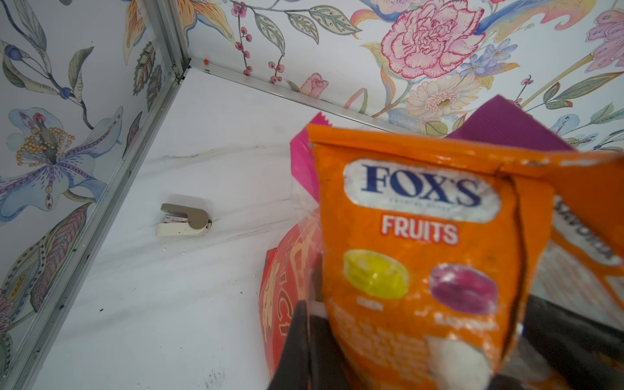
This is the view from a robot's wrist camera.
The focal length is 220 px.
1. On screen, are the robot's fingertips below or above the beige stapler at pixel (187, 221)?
In the photo, the robot's fingertips are below the beige stapler at pixel (187, 221).
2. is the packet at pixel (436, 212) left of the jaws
no
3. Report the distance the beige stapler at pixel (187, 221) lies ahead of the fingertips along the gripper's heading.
Close to 18.5 cm.
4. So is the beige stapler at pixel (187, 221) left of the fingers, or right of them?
Left for the beige stapler at pixel (187, 221).
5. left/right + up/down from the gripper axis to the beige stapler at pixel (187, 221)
Go 16.5 cm to the left and 8.1 cm down.
